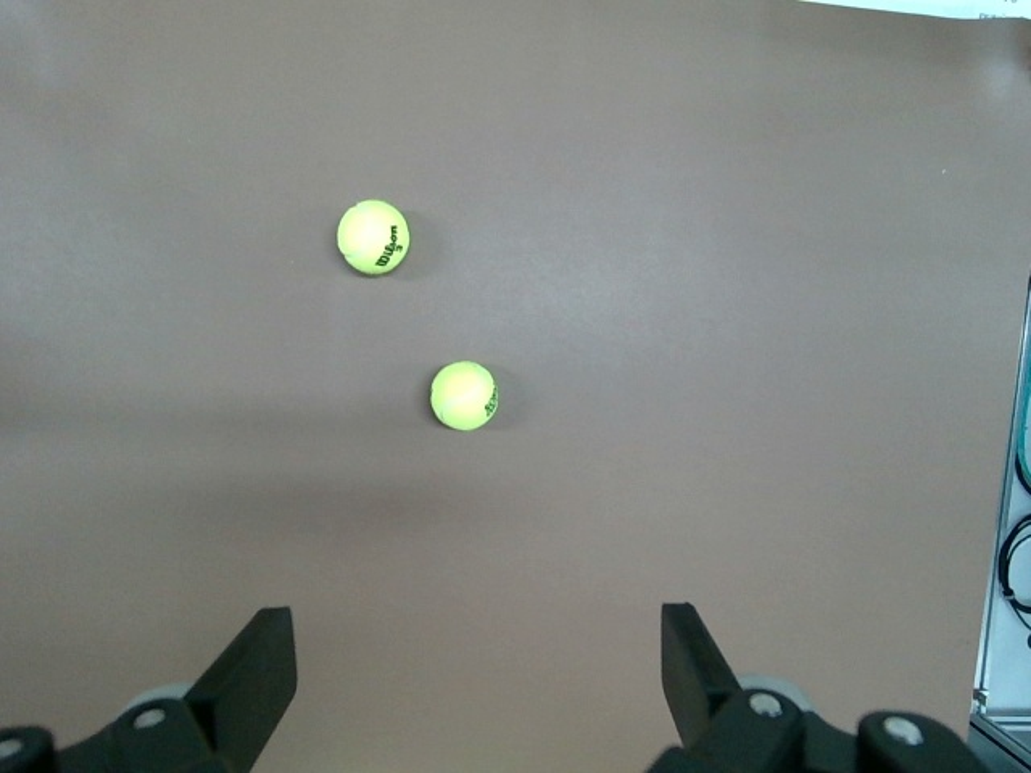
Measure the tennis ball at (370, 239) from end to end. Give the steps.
Real size ≈ 6.8 cm
Edge pixels: (347, 262), (399, 211)
Size in pixels = √((399 - 347)² + (262 - 211)²) = 73 px
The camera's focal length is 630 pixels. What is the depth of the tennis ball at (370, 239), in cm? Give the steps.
Depth = focal length · real size / size in pixels = 630 · 6.8 / 73 = 58.7 cm
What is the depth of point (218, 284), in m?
0.625
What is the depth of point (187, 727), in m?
0.102
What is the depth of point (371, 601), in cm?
66.7
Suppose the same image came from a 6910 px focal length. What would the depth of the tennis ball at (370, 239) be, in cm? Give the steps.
Depth = focal length · real size / size in pixels = 6910 · 6.8 / 73 = 643.7 cm
